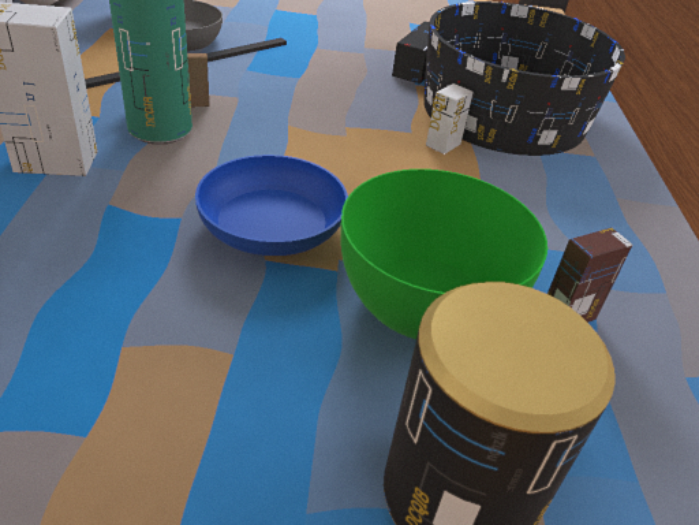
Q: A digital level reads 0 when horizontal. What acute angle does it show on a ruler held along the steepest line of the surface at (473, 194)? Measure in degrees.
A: 85
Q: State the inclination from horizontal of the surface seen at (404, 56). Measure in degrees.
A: 90
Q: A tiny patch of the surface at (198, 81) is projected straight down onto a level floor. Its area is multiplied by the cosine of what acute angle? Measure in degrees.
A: 90
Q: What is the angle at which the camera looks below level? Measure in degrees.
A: 40
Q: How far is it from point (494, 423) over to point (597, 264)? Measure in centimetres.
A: 19
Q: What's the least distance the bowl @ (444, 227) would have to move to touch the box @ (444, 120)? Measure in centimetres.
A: 13
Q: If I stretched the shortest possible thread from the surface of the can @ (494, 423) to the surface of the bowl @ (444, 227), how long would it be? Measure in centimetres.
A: 4
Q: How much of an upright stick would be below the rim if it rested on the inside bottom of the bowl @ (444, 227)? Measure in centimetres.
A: 6
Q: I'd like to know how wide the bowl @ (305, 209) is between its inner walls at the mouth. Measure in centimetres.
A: 10
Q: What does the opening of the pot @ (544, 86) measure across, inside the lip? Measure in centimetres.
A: 17
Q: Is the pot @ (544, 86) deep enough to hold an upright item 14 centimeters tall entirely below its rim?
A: No.
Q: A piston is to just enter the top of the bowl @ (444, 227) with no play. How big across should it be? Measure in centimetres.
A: 12
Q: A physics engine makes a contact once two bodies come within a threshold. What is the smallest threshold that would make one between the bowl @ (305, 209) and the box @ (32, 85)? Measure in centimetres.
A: 10
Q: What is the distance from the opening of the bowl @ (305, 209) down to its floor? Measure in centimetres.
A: 2
